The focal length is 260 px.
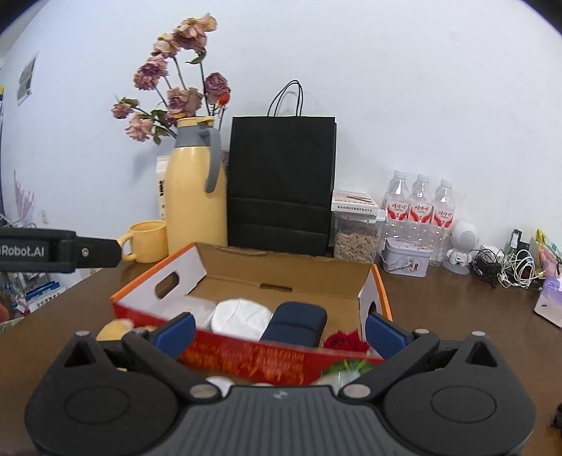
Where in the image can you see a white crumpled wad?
[242, 317]

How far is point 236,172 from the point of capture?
60.2 cm

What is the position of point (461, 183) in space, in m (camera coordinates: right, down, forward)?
(0.478, -0.184, 0.555)

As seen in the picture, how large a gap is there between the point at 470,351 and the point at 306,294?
388 mm

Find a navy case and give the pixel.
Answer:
(299, 321)

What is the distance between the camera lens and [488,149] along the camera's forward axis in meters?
0.50

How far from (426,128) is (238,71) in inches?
21.09

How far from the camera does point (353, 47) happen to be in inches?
19.94

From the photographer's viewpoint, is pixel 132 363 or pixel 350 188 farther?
pixel 350 188

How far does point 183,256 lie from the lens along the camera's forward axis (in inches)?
16.96

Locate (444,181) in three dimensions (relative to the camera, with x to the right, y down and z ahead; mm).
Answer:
(407, -179, 543)

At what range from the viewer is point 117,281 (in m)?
0.45

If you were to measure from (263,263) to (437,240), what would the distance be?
0.44 m

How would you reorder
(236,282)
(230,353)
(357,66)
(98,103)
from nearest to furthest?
1. (230,353)
2. (236,282)
3. (357,66)
4. (98,103)

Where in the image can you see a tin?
(406, 261)

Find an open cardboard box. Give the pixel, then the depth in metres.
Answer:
[374, 291], 0.358 metres

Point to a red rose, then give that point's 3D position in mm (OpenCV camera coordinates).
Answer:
(346, 342), at (73, 101, 276)

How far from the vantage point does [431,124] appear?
0.53 meters

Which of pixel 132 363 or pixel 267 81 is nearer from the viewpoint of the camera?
pixel 132 363

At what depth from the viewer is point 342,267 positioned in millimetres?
429

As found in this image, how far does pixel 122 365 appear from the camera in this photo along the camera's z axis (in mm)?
76

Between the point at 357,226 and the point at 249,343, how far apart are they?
394 mm
